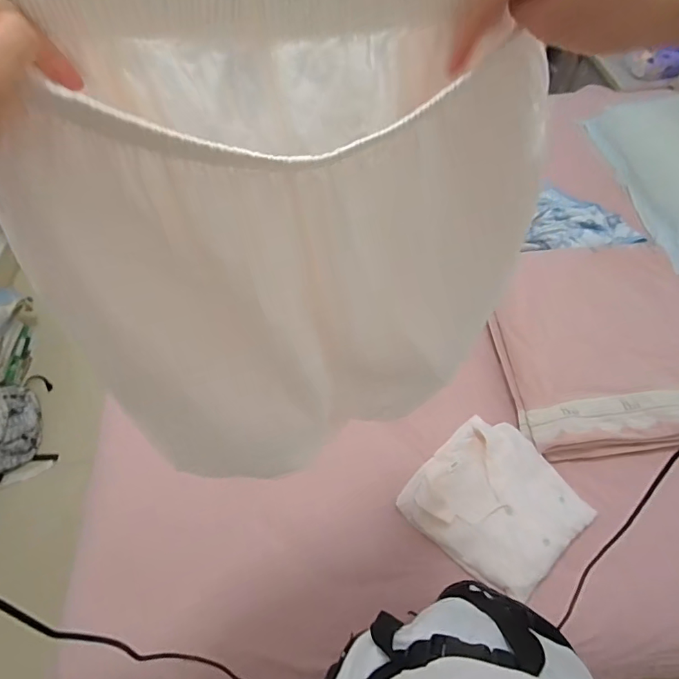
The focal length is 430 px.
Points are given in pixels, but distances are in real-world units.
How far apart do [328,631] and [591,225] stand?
4.332 ft

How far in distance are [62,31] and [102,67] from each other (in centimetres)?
2.1

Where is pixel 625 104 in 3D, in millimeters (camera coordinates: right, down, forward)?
(1003, -824, 1506)

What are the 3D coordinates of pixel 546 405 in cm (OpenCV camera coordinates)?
(48.9, 15.6, 101.5)

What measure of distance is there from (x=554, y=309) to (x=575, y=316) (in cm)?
6.3

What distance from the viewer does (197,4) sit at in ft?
0.710

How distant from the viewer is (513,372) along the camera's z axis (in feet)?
3.532

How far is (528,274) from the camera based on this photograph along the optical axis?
44.35 inches

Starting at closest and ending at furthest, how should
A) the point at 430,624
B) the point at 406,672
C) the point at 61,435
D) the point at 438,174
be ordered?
1. the point at 438,174
2. the point at 406,672
3. the point at 430,624
4. the point at 61,435

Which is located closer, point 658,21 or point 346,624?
point 658,21

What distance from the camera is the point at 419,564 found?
86.0 centimetres

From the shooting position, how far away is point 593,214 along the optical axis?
137.2cm

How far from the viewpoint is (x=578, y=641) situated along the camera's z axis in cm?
88.1

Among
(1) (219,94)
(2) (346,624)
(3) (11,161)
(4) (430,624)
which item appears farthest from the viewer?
(2) (346,624)

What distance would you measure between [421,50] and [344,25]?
0.052 metres

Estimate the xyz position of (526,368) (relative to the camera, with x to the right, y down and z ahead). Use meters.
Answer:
(0.457, 0.070, 1.051)

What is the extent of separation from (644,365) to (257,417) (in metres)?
1.094

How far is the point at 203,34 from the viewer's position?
0.746 feet

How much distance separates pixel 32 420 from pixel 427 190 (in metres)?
1.791

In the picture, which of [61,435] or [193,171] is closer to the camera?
[193,171]

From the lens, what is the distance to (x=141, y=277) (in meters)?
0.274

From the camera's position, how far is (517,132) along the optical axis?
0.992 feet

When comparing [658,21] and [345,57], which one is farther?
[345,57]
